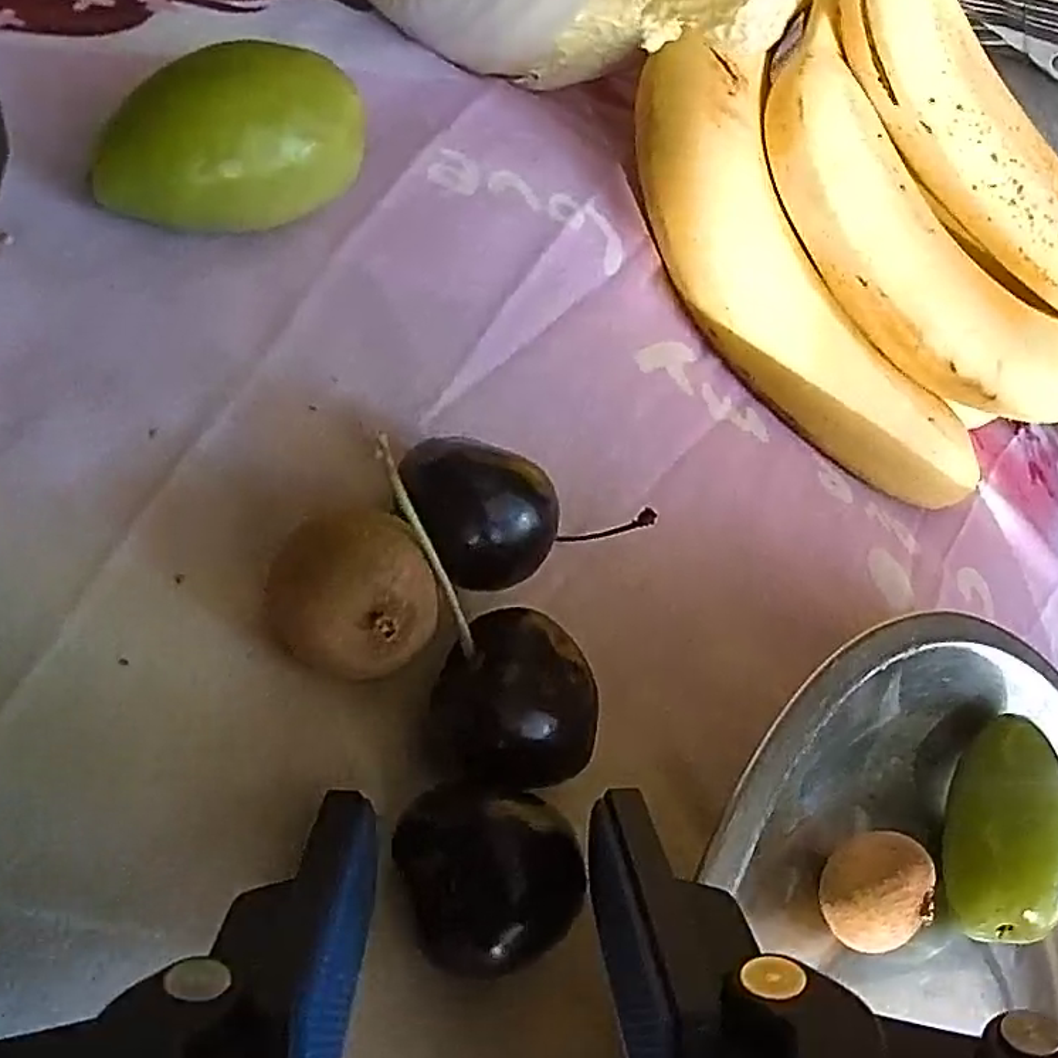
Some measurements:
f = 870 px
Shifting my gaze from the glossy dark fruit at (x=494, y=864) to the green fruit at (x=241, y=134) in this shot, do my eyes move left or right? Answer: left
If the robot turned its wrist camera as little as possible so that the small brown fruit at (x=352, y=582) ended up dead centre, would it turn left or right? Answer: left
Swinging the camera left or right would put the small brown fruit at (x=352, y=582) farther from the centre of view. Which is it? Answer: right
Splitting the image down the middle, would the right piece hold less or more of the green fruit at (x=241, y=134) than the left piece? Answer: less
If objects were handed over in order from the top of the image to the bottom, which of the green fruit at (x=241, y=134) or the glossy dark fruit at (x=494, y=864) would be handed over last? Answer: the glossy dark fruit
